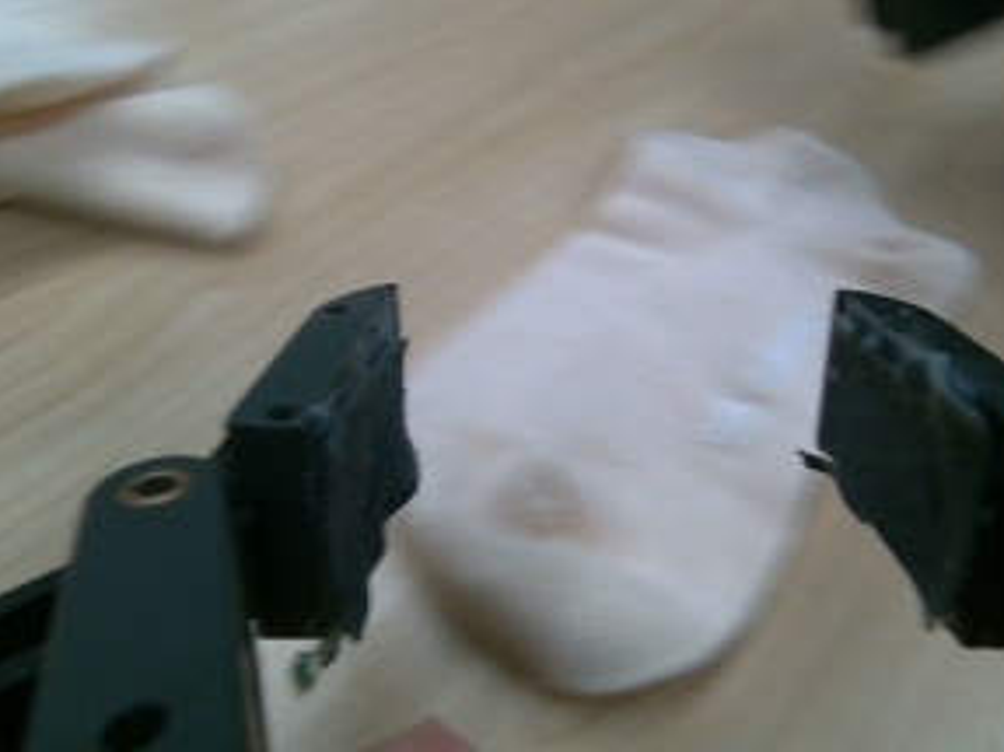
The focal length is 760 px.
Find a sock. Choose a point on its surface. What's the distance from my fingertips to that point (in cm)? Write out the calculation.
Where the fingertips would meet: pixel (603, 383), depth: about 11.4 cm
Sock: pixel (613, 403), depth: about 17.0 cm
Ahead = object depth - fingertip depth = 17.0 - 11.4 = 5.6 cm
Right of the fingertips: about 0.7 cm
Down from the fingertips: about 0.8 cm
Distance = sqrt(ahead^2 + right^2 + down^2) = sqrt(5.6^2 + 0.7^2 + 0.8^2) = 5.7 cm
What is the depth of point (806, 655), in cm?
14.3
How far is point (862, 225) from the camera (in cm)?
22.5
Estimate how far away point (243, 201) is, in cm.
17.9
